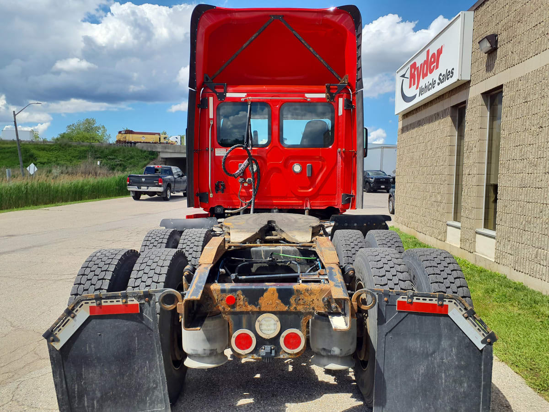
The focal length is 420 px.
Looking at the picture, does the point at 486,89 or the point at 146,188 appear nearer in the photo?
the point at 486,89

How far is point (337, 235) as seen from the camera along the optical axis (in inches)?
165

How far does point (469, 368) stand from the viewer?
2.54m

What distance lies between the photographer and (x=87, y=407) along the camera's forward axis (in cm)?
261

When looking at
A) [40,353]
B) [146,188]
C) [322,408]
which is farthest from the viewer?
[146,188]

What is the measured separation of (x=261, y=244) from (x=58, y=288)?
3938 millimetres

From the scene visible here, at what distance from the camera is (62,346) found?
2578 mm

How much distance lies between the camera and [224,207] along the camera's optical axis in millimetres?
5867

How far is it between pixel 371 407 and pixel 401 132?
987 cm

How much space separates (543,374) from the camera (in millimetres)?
3490

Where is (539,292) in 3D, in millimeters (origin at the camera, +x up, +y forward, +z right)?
(-1129, 5523, 3453)

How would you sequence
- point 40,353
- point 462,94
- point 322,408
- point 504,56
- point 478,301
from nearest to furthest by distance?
point 322,408 < point 40,353 < point 478,301 < point 504,56 < point 462,94

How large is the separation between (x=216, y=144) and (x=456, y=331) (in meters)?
3.98

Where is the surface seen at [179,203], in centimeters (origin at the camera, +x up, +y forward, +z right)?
(16, 2278, -510)

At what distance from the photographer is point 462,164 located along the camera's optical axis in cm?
863

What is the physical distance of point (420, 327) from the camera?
2.59m

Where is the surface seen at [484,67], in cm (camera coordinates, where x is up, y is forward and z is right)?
(239, 731, 362)

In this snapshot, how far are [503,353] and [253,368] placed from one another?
7.56 feet

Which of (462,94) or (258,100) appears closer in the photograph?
(258,100)

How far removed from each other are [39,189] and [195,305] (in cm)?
2201

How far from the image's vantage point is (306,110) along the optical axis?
222 inches

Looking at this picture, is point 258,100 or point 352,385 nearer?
point 352,385

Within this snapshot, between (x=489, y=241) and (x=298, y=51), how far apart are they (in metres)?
4.44
